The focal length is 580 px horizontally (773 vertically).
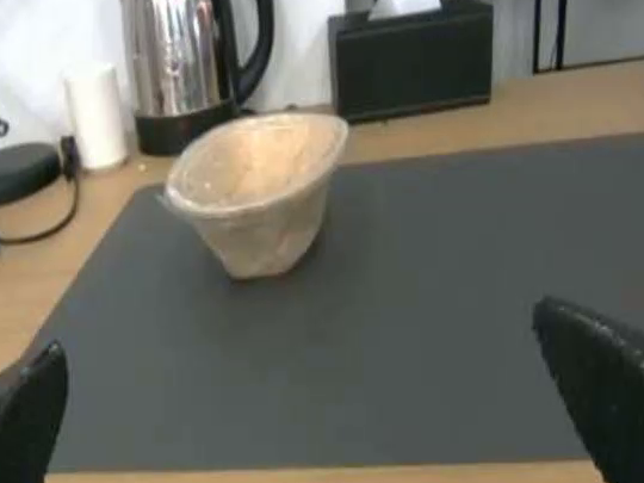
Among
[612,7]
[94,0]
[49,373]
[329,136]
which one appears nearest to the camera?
[49,373]

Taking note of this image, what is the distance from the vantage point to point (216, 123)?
2.564 ft

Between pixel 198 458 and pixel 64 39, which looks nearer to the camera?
pixel 198 458

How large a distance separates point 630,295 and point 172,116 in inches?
21.70

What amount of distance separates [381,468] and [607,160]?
0.41m

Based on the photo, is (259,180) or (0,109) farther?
(0,109)

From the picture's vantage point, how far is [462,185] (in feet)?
1.92

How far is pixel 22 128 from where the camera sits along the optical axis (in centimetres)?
92.0

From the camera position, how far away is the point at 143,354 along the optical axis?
1.291 ft

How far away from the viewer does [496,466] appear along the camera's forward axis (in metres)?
0.29

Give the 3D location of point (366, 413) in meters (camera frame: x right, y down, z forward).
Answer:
(0.024, 0.073, 0.329)

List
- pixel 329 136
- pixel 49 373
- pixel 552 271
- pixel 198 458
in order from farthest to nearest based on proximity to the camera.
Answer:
1. pixel 329 136
2. pixel 552 271
3. pixel 198 458
4. pixel 49 373

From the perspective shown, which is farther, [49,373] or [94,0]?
[94,0]

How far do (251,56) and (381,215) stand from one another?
0.37 metres

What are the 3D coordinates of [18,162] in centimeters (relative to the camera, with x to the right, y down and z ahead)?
(-40.0, -7.9, 73.2)

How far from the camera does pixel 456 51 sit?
30.95 inches

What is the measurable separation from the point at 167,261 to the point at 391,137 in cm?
33.3

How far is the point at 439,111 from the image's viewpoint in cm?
79.9

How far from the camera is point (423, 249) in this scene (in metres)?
0.48

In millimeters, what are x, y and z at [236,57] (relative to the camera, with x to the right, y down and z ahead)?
(-120, -191, 818)

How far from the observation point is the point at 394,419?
1.056 ft

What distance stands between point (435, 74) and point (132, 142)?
1.394 ft

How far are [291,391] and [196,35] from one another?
49.9 cm
